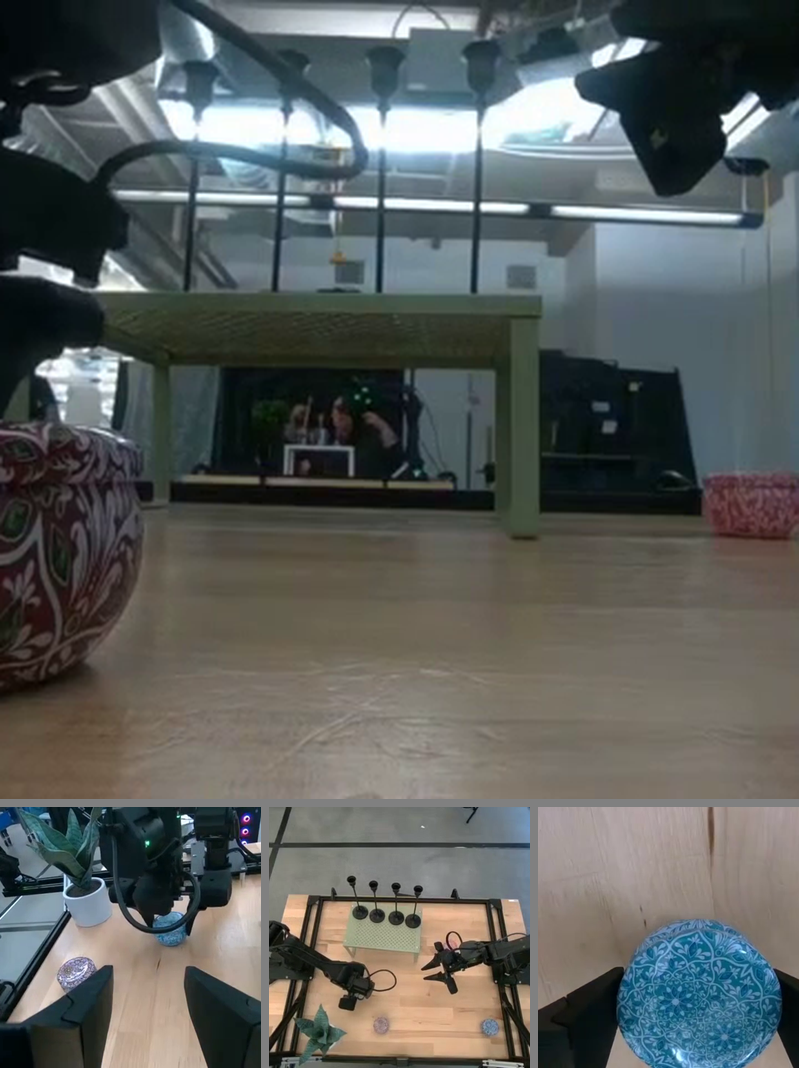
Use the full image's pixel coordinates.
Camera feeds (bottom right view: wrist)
### From fingertips to the blue patterned tin located at (x=700, y=993), what's the distance? No need to be exact.
Distance is 1 in.

